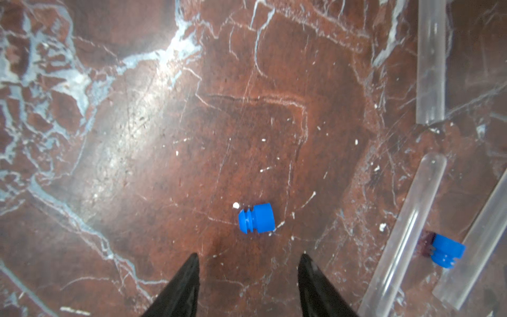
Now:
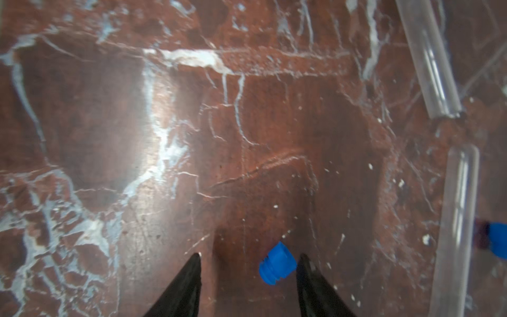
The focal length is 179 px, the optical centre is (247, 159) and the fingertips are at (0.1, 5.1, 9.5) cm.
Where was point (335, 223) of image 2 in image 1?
[311, 179]
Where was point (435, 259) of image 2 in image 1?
[384, 247]
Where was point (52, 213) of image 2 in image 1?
[39, 46]
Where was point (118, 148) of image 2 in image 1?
[133, 17]
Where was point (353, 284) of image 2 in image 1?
[308, 241]
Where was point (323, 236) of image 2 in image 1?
[297, 186]
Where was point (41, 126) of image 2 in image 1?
out of view
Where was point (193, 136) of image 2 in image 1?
[210, 41]
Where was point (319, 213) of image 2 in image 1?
[300, 164]
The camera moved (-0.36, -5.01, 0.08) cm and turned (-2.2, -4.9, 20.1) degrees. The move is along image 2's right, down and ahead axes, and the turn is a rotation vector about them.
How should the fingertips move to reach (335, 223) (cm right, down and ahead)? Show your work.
Match in image 1: (311, 179)
Lens distortion: small
With the camera's turn undone = (311, 179) rotated by (2.2, 4.9, -20.1) degrees = (330, 146)
Disparity in y = 146 - 223 = -77 px
Pixels from centre = 146 - 159 = -13 px
Depth = (focal length * move down - pixels from centre * move ahead) / disparity = (179 * (-5.01) - (-13) * 0.08) / (-77) = (-896.79 - (-1.04)) / (-77) = -895.75 / (-77) = 11.6 cm
Right of the camera ≈ 5.7 cm
Down from the camera ≈ 3.9 cm
Offset = (right, down, depth) - fingertips = (5.7, 3.9, 11.6) - (0.1, 5.1, 9.5) = (5.6, -1.2, 2.1) cm
Would the fingertips close on that exact spot? no
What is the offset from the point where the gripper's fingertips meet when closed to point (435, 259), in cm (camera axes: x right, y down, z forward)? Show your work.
Match in image 1: (384, 247)
Lens distortion: small
With the camera's turn undone = (384, 247) rotated by (2.2, 4.9, -20.1) degrees = (431, 187)
Disparity in y = 187 - 259 = -72 px
Pixels from centre = 187 - 159 = 28 px
Depth = (focal length * move down - pixels from centre * move ahead) / disparity = (179 * (-5.01) - 28 * 0.08) / (-72) = (-896.79 - 2.24) / (-72) = -899.03 / (-72) = 12.5 cm
Right of the camera ≈ 13.2 cm
Down from the camera ≈ 6.5 cm
Offset = (right, down, depth) - fingertips = (13.2, 6.5, 12.5) - (0.1, 5.1, 9.5) = (13.1, 1.4, 3.0) cm
Would the fingertips close on that exact spot? no
